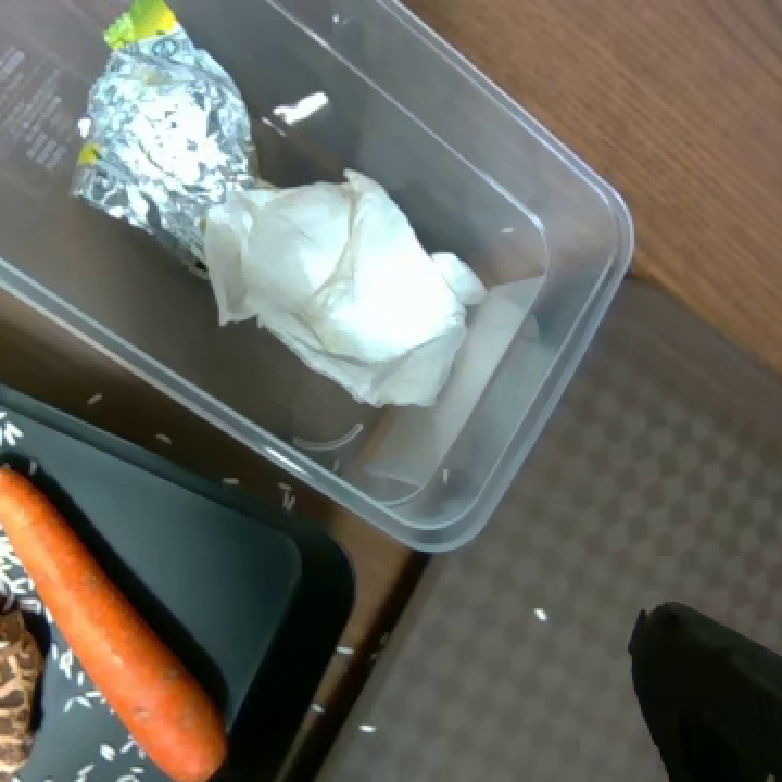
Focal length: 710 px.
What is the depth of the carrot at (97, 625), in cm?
24.7
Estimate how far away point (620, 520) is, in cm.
33.5
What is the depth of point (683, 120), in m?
0.357
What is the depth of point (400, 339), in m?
0.272
